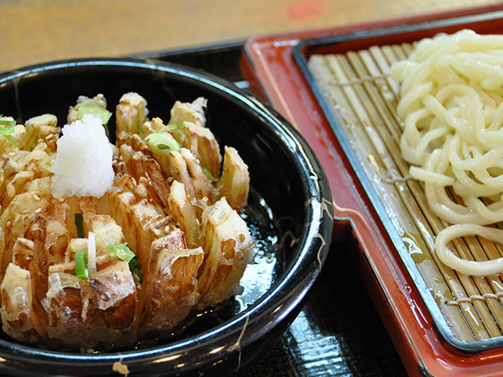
**Question:** Check whether the width of the grated daikon radish is under 2 in.
**Answer:** yes

**Question:** How far back from the lens is the grated daikon radish? Round it. Tell me briefly.
**Answer:** Its depth is about 13 in.

